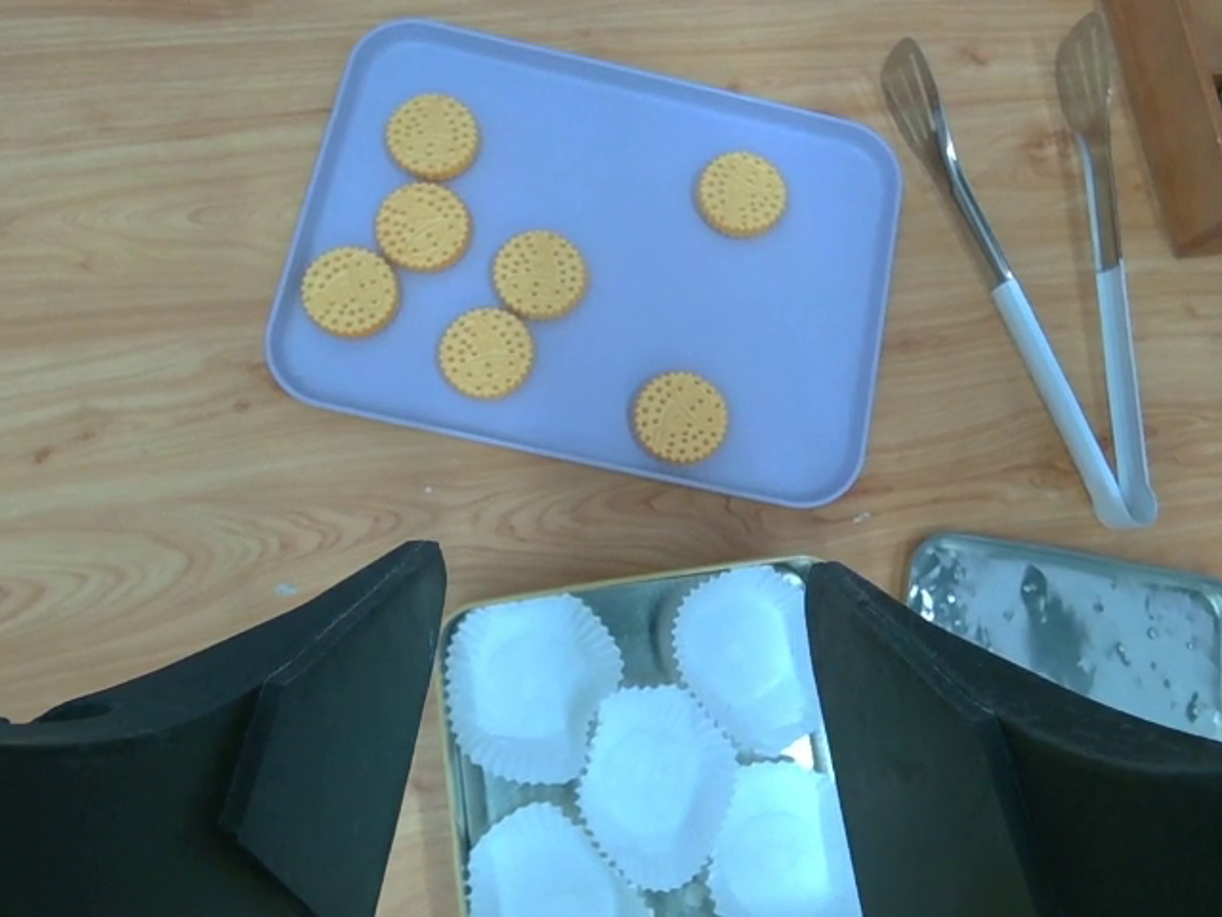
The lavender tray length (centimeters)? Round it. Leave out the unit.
31

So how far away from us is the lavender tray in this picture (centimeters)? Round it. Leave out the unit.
44

